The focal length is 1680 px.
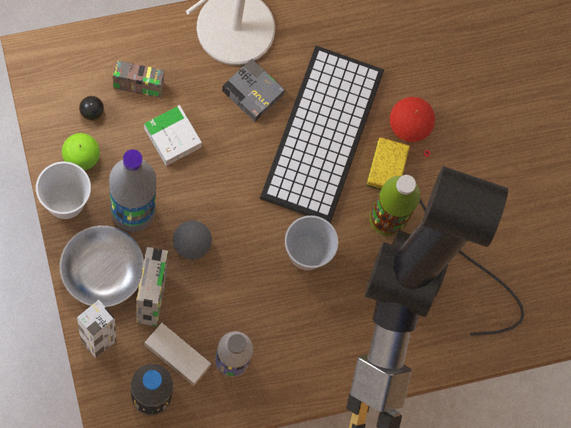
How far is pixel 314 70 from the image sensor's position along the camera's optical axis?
2.97m

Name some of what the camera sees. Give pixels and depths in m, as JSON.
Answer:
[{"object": "ball", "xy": [192, 240], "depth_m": 2.816}, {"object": "keyboard", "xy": [322, 134], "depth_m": 2.940}]

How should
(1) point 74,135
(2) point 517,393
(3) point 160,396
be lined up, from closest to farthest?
(3) point 160,396 → (1) point 74,135 → (2) point 517,393

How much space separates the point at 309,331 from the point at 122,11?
3.664ft

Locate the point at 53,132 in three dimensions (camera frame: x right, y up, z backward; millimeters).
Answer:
(-403, 142, -2914)

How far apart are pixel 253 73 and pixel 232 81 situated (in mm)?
41

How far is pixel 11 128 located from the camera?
3.58m

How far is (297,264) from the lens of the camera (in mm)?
2820

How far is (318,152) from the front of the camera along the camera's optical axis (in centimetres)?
292.8

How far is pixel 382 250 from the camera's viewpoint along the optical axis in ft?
8.00

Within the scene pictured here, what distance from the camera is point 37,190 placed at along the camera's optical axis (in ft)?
9.18

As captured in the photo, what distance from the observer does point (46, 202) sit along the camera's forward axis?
9.344 feet

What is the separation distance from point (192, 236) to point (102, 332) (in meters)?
0.25

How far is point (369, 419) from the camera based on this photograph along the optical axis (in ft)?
11.43

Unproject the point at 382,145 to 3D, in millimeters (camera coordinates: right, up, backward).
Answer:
(170, 120, -2931)

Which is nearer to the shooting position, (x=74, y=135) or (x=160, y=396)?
(x=160, y=396)

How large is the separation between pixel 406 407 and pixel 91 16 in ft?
3.58

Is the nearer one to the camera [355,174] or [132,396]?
[132,396]
